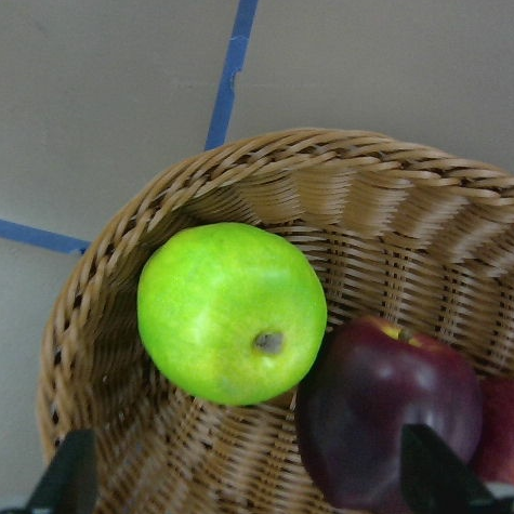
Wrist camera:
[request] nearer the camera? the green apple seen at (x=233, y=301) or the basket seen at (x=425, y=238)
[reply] The green apple.
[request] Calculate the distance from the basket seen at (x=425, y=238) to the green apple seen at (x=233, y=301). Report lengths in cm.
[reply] 11.6 centimeters.
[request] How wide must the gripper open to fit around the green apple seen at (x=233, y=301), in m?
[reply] 0.081 meters.
